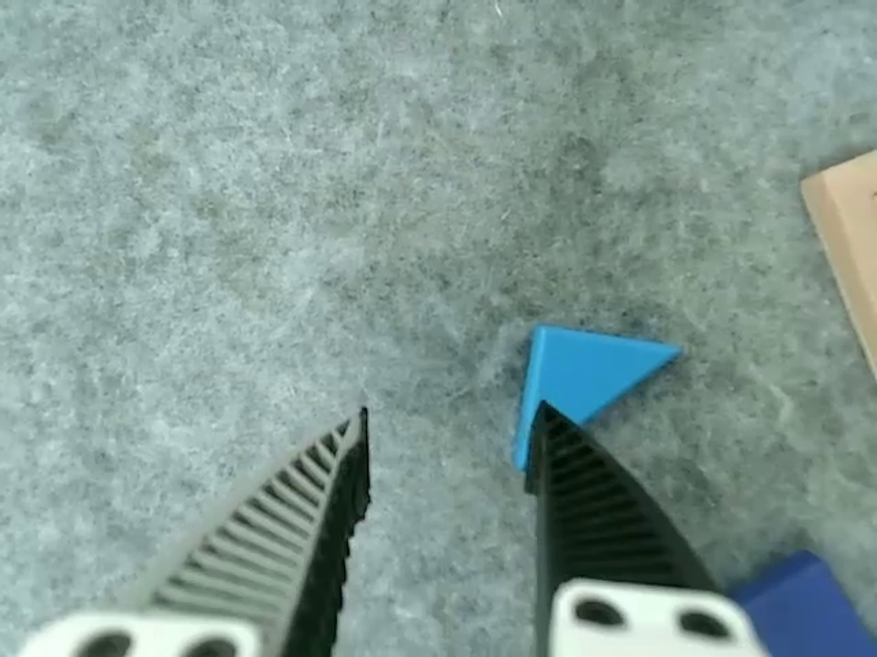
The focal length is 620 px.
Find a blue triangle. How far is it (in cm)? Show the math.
Pixel: (580, 370)
Opposite edges: (537, 326), (600, 409)
Size in the image = sqrt((600 - 537)**2 + (409 - 326)**2) = 104 px
Physical size ~ 2.4 cm
Distance = focal length * physical size / size in the image = 620 * 2.4 / 104 = 14.3 cm
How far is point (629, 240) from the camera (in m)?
0.153
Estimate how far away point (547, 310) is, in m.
0.153
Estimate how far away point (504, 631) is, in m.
0.152
